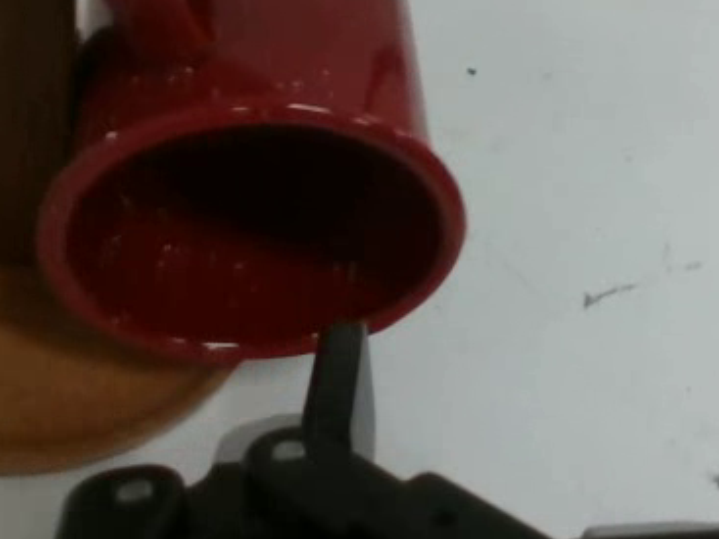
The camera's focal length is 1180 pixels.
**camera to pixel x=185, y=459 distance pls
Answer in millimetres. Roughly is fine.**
338

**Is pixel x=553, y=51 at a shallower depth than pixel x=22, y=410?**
no

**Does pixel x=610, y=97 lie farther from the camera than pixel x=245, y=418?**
yes

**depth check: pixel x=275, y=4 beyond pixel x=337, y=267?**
no

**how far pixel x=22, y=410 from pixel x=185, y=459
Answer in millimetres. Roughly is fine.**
46

